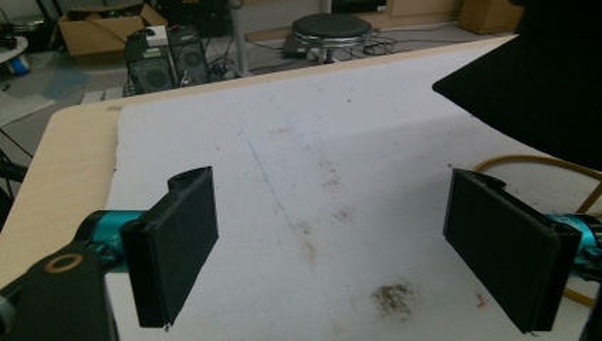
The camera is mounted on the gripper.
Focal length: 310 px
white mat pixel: 341,142
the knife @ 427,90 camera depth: Can't see any knife.
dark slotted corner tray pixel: Dark slotted corner tray not found.
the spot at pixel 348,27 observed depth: 1170 mm.
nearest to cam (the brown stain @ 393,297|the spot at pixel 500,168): The brown stain @ 393,297.
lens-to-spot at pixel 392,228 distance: 245 mm.
